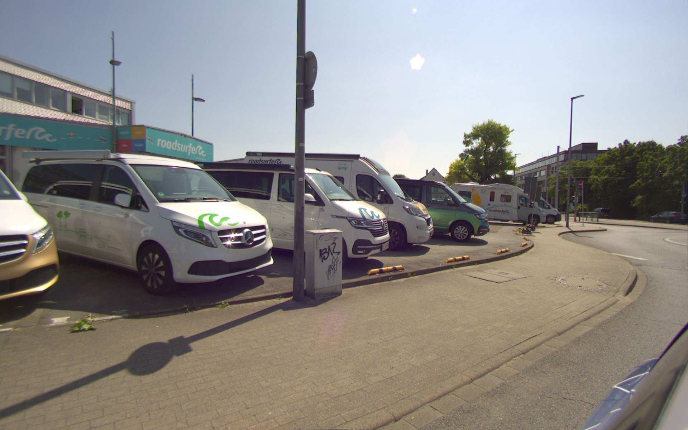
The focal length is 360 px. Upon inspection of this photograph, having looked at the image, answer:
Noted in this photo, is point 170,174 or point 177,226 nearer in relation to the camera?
point 177,226

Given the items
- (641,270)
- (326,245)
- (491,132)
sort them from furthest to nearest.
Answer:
1. (491,132)
2. (641,270)
3. (326,245)

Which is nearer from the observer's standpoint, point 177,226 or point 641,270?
point 177,226

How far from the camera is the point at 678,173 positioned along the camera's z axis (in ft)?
150

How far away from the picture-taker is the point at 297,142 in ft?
16.5

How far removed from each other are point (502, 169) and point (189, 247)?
176ft

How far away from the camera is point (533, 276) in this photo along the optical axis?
7.54 m

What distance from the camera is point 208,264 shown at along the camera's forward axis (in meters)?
4.71

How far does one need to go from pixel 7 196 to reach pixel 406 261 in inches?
267

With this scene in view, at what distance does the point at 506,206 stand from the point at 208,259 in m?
24.9

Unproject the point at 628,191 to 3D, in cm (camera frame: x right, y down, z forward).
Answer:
(4963, -319, 6114)

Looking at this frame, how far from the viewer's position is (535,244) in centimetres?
1259

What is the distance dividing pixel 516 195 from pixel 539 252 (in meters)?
15.4

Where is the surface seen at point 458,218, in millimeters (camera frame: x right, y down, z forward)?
(4030, 259, 12008)

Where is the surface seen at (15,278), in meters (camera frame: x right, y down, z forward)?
(-3.43, 0.69, 3.78)

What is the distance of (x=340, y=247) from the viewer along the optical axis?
5634 mm

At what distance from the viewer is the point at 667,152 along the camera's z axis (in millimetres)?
59006

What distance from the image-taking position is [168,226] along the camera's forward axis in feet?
15.7

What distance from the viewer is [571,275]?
759 centimetres

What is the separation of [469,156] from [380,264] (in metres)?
49.5

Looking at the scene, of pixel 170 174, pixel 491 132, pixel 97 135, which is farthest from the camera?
pixel 491 132

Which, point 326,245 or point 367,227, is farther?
point 367,227

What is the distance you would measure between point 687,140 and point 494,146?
23324 millimetres
